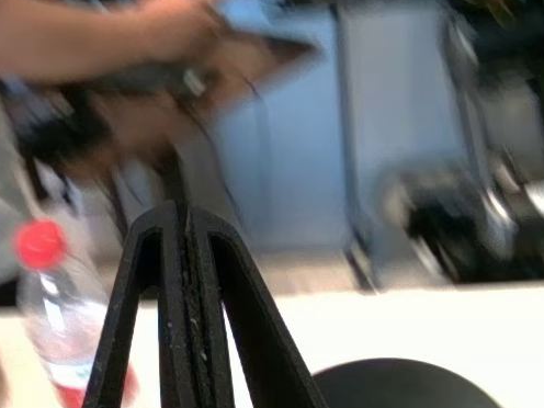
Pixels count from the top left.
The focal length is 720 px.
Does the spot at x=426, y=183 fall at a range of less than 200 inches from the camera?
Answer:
Yes
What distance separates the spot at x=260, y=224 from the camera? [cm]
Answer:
That's 204.0 centimetres.
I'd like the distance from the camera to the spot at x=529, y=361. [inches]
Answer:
23.4 inches from the camera.
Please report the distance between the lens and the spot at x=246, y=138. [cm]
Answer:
I'd say 186.4 centimetres.
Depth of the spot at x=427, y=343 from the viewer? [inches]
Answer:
I'd estimate 24.4 inches.
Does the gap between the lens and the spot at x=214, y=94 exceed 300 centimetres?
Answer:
No
